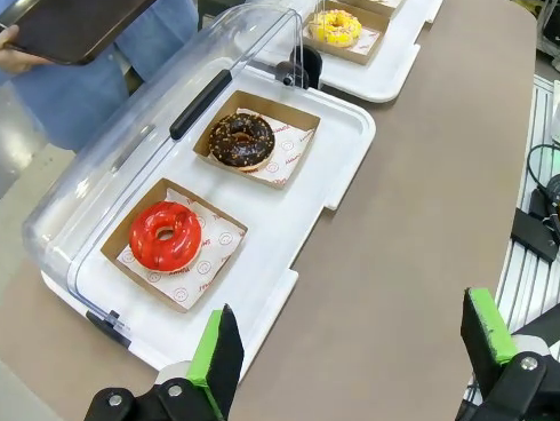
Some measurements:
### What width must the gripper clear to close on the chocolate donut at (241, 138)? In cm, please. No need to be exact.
Probably around 9 cm.

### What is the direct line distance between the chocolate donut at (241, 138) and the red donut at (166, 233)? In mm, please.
That's roughly 169 mm.

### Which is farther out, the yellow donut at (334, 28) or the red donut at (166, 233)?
The farther one is the yellow donut.

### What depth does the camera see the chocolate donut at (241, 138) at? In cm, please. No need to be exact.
About 57 cm.

